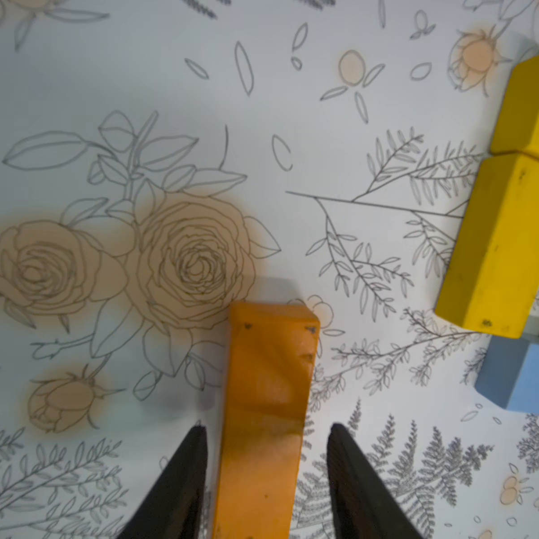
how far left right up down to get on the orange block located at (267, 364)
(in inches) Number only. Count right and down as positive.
(+0.1, -0.9)
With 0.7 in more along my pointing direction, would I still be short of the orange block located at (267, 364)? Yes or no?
No.
